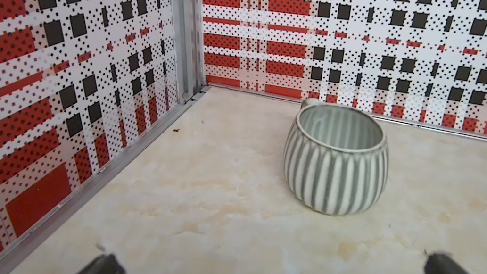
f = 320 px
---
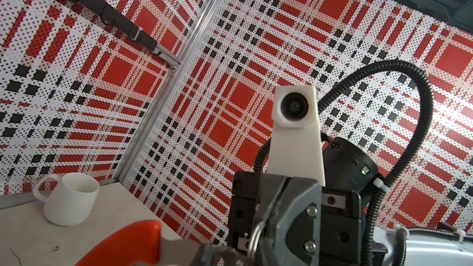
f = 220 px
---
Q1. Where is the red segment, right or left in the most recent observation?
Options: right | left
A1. right

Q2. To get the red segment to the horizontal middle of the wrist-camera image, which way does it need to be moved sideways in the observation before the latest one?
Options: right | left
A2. right

